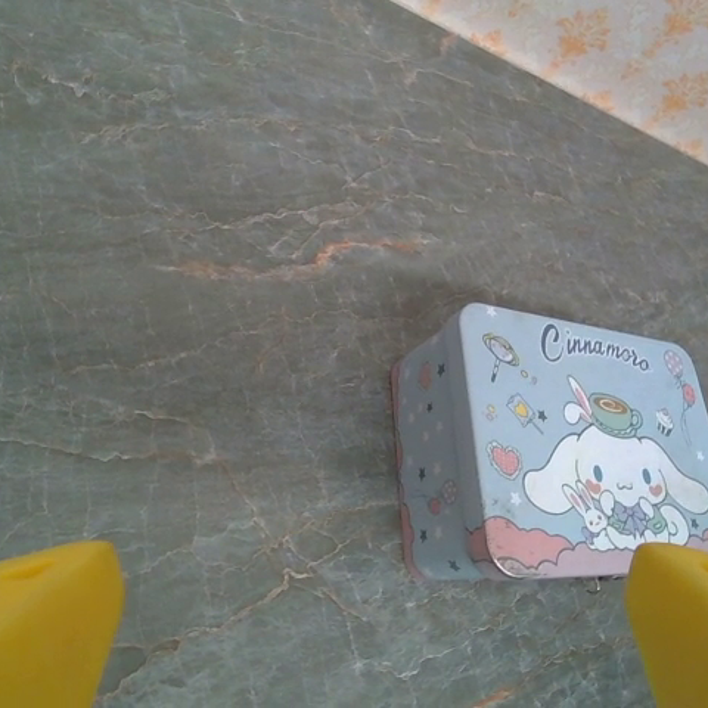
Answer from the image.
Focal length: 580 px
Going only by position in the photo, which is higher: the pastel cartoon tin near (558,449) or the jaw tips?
the pastel cartoon tin near (558,449)

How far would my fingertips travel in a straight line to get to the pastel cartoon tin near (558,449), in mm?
203 millimetres

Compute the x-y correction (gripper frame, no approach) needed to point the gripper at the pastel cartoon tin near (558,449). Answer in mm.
right 88 millimetres / down 88 millimetres

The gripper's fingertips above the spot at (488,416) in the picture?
no

